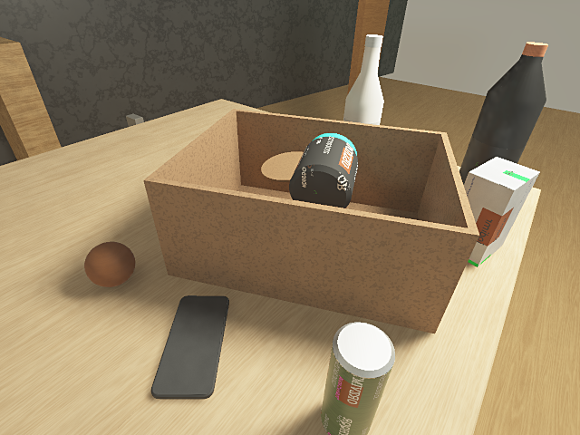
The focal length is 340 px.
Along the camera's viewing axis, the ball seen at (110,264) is 470 mm out.
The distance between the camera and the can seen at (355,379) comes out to 272 mm.
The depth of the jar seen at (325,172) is 422 mm.
